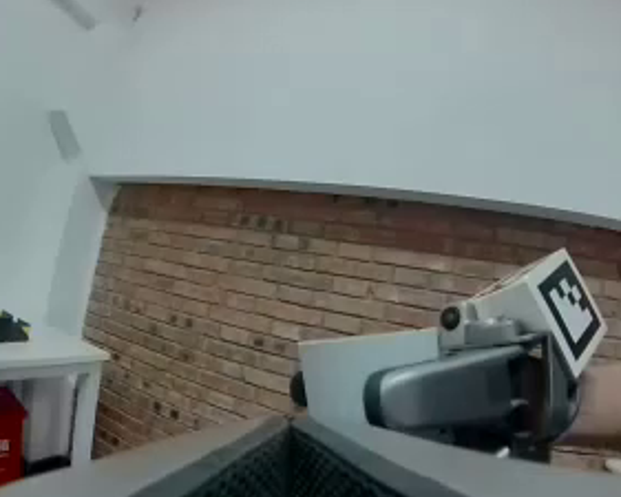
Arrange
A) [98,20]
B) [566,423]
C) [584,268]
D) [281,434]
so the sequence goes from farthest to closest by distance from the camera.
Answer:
[98,20] > [584,268] > [566,423] > [281,434]

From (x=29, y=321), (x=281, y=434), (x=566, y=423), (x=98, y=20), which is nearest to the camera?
(x=281, y=434)

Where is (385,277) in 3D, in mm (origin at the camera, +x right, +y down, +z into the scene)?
(230, 87, 1006)

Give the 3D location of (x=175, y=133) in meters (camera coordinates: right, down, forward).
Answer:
(-0.499, -0.435, 1.160)

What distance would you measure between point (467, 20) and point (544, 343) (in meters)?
1.219

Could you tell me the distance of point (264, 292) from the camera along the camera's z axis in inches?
43.18

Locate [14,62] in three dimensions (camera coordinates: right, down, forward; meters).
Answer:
(-1.157, -0.758, 0.950)

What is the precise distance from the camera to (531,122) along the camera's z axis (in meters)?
0.852

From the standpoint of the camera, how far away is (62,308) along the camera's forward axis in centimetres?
119.6

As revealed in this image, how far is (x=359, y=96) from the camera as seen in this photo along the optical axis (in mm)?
998

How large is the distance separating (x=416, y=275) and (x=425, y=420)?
0.900 m

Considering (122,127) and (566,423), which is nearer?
(566,423)

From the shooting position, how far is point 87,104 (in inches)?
47.40

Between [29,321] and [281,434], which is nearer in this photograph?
[281,434]

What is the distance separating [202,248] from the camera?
119.8cm

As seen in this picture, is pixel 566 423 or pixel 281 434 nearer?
pixel 281 434

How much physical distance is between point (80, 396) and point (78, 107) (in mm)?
1154

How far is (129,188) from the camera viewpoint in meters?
1.367

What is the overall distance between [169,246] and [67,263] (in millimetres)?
474

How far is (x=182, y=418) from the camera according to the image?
1084 mm

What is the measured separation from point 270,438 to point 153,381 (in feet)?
4.221

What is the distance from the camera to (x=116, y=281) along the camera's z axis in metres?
1.283

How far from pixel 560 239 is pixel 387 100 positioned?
0.672 m
